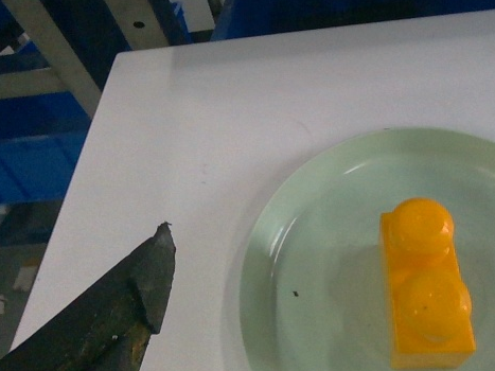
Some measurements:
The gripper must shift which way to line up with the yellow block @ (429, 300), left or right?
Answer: right
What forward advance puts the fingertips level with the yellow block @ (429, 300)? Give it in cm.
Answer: 3.3 cm along the approach axis.
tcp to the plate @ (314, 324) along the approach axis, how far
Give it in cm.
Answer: Around 6.3 cm to go.
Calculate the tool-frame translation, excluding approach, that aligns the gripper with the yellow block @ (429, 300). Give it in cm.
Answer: The gripper should go 3.7 cm right and 5.5 cm down.
